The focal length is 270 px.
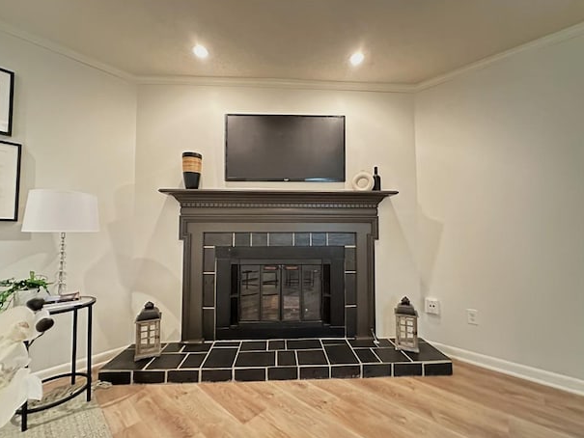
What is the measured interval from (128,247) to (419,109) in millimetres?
2878

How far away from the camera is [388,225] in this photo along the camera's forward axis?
98.2 inches

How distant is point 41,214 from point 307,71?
7.03ft

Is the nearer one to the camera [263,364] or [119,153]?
[263,364]

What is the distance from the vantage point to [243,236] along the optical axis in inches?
95.4

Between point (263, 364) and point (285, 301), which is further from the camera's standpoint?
point (285, 301)

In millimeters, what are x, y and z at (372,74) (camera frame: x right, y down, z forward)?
(698, -1256, 2404)

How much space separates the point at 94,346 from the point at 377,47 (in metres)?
3.16

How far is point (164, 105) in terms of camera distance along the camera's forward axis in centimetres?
244

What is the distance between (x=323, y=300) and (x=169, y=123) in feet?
6.94

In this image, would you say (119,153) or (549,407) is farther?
(119,153)

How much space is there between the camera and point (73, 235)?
6.76 ft

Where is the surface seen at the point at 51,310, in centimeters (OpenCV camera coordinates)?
(-136, 52, 152)

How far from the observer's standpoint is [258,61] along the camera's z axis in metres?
2.22

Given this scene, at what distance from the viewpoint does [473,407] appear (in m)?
1.59

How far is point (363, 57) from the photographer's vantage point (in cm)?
217

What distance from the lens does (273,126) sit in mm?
2494

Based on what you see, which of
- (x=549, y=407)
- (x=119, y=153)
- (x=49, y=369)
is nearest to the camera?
(x=549, y=407)

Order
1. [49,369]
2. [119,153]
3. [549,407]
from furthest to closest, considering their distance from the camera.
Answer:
1. [119,153]
2. [49,369]
3. [549,407]

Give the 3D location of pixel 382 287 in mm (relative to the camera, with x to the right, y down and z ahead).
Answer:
(818, 616, 2453)

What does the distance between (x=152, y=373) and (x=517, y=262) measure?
275cm

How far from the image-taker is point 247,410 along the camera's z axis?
61.8 inches

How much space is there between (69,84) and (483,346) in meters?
3.79
